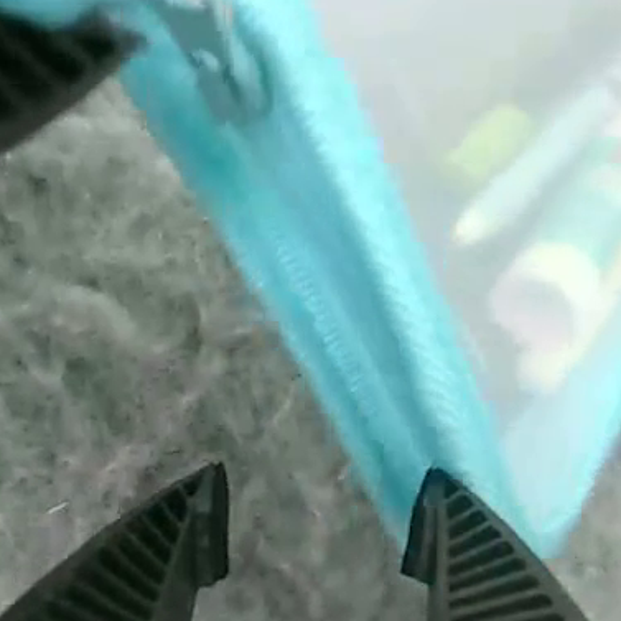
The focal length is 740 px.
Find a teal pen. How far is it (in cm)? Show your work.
Position in the image: (503, 201)
Edge pixels: (557, 111), (588, 143)
Span in pixels = sqrt((588 - 557)^2 + (143 - 111)^2) = 45 px
Physical span ≈ 1.3 cm
Distance = focal length * physical span / span in pixels = 740 * 1.3 / 45 = 21.4 cm
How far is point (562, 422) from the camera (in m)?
0.207
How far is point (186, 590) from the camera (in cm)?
11.1
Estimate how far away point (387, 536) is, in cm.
18.9
